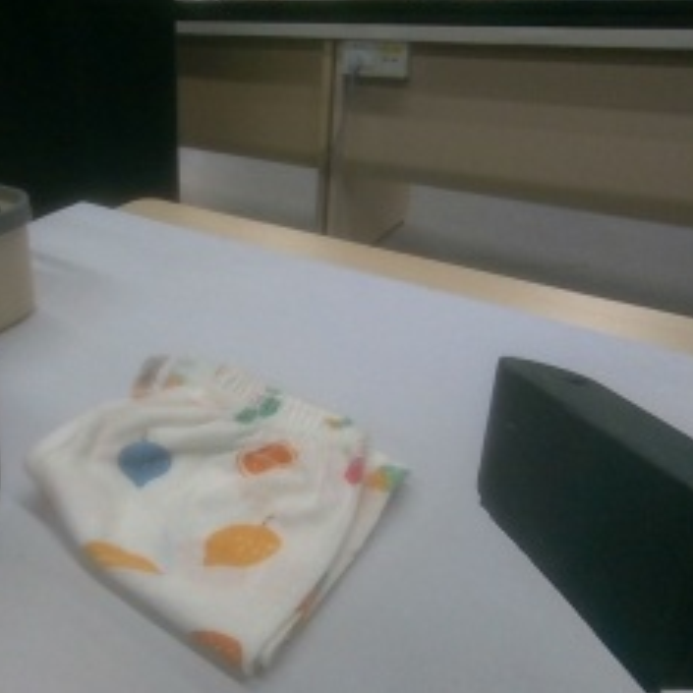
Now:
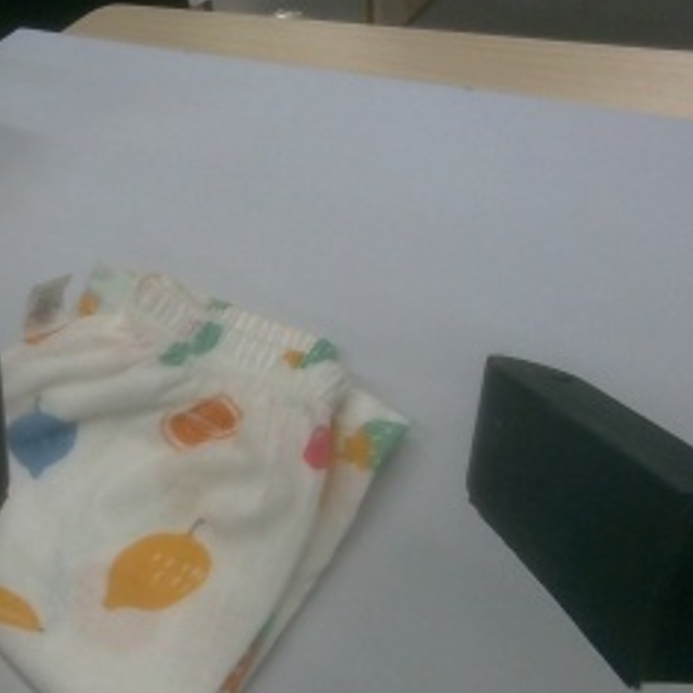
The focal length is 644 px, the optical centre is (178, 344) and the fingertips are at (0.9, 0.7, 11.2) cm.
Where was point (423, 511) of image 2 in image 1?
[421, 526]
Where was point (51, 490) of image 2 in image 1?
[155, 494]
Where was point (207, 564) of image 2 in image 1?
[278, 542]
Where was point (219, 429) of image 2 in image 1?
[280, 463]
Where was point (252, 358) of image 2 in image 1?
[302, 421]
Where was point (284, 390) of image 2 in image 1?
[327, 440]
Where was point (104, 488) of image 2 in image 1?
[196, 494]
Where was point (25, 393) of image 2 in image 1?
[135, 429]
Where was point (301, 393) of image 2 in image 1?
[340, 442]
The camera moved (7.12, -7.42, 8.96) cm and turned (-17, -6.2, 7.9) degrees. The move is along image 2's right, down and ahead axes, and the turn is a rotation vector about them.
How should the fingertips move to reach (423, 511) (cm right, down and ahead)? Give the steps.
Same point in image 1: (421, 526)
Lens distortion: small
Without the rotation = (421, 526) rotated by (17, 6.2, -7.9) degrees = (506, 294)
Disparity in y = 294 − 511 = -217 px
Pixels from centre = 294 − 344 = -50 px
Depth = (focal length × move down − pixels from centre × move ahead) / disparity = (644 × (-7.42) − (-50) × 8.96) / (-217) = (-4778.48 − (-448)) / (-217) = -4330.48 / (-217) = 20.0 cm
Right of the camera = (x − centre x) × depth / focal length = (423 − 178) × 20.0 / 644 = 7.6 cm
Down from the camera = (y − centre y) × depth / focal length = (511 − 344) × 20.0 / 644 = 5.2 cm
From the fingertips = (right, down, depth) − fingertips = (7.6, 5.2, 20.0) − (0.9, 0.7, 11.2) = (6.7, 4.5, 8.8) cm
Between the fingers? no
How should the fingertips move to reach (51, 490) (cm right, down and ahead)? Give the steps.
Same point in image 1: (155, 494)
Lens distortion: small
Without the rotation = (155, 494) rotated by (17, 6.2, -7.9) degrees = (232, 298)
Disparity in y = 298 − 490 = -192 px
Pixels from centre = 298 − 344 = -46 px
Depth = (focal length × move down − pixels from centre × move ahead) / disparity = (644 × (-7.42) − (-46) × 8.96) / (-192) = (-4778.48 − (-412.16)) / (-192) = -4366.32 / (-192) = 22.7 cm
Right of the camera = (x − centre x) × depth / focal length = (51 − 178) × 22.7 / 644 = -4.5 cm
Down from the camera = (y − centre y) × depth / focal length = (490 − 344) × 22.7 / 644 = 5.1 cm
From the fingertips = (right, down, depth) − fingertips = (-4.5, 5.1, 22.7) − (0.9, 0.7, 11.2) = (-5.4, 4.4, 11.5) cm
Between the fingers? no
